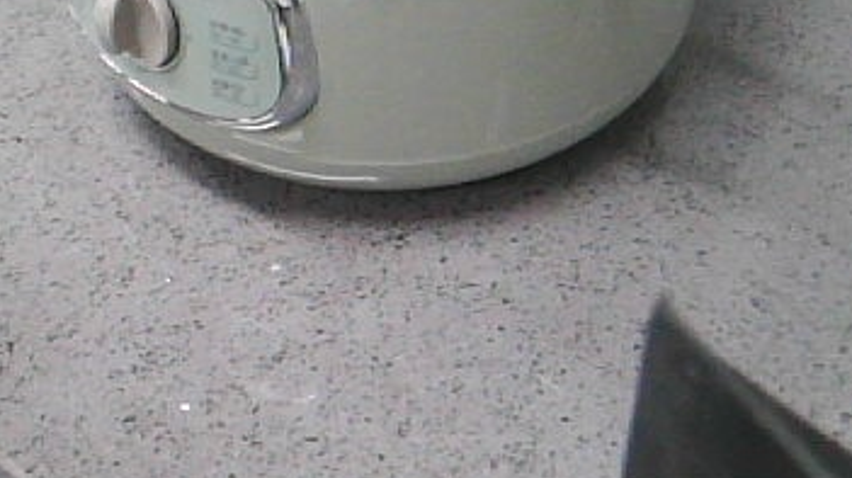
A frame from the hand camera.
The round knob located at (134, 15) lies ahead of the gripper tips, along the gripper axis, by 28.8 cm.
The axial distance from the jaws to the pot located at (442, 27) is 25.8 cm.
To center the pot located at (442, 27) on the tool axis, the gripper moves 5.2 cm to the right and 3.3 cm down.
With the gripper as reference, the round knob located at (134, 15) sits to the left.
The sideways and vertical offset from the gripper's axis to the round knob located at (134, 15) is 4.7 cm to the left and 3.8 cm down.
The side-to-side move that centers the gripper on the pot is 5.2 cm to the right.
